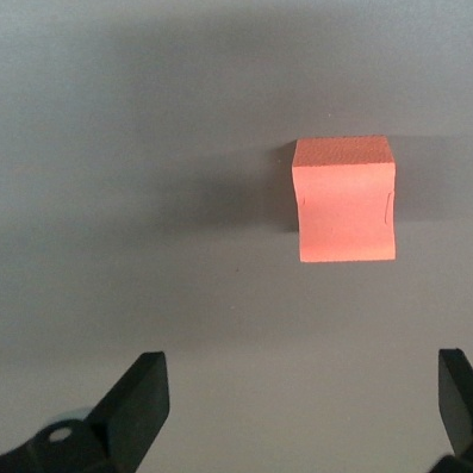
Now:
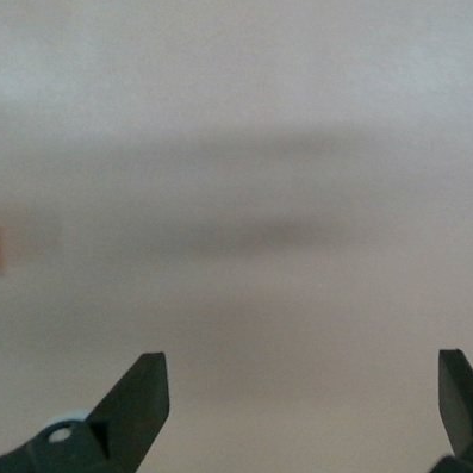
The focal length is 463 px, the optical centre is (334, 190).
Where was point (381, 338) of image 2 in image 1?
[325, 360]
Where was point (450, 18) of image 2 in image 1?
out of view
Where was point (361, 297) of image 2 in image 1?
[291, 312]
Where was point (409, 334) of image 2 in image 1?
[361, 351]
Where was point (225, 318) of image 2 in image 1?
[110, 352]
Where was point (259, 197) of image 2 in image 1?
[120, 191]
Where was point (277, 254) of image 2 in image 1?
[163, 267]
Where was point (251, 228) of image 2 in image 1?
[119, 235]
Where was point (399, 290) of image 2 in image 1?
[343, 299]
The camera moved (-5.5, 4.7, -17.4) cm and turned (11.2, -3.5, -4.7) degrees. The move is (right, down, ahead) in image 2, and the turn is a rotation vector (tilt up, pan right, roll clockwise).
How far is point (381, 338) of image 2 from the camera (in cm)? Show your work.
In image 1: (325, 360)
Lens distortion: small
With the camera's turn undone = (325, 360) rotated by (-11.2, 3.5, 4.7) degrees = (335, 472)
Shift in y = 472 - 338 = 134 px
Pixels from centre = 472 - 190 = 282 px
Depth = (focal length * move down - pixels from centre * move ahead) / shift = (463 * 4.7 - 282 * (-17.4)) / 134 = (2176.1 - (-4906.8)) / 134 = 7082.9 / 134 = 52.9 cm
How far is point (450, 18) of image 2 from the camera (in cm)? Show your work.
In image 1: out of view, so can't triangulate
Depth ≈ 46.3 cm
